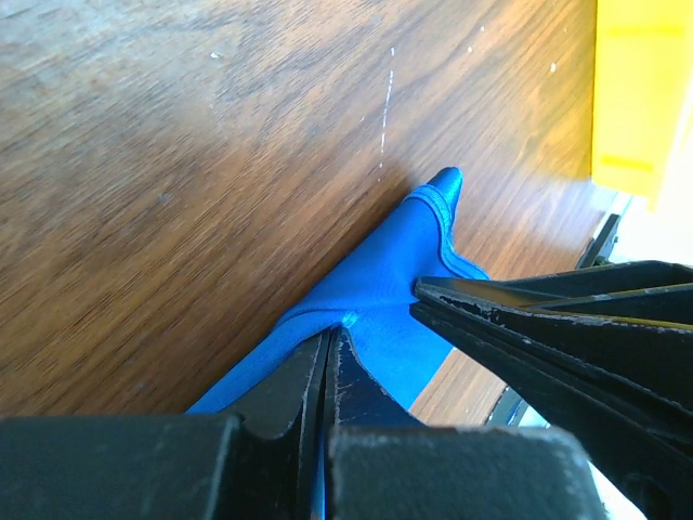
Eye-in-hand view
### Is the gap between the camera and the spot at pixel 282,358 smaller than 8 cm?
No.

### Is the gap between the camera and the spot at pixel 77,495 smaller than 6 cm?
Yes.

### Is the gap between the camera and the spot at pixel 87,306 smaller than 5 cm?
No.

### Is the gap between the camera and the spot at pixel 286,20 smaller than 4 cm?
No.

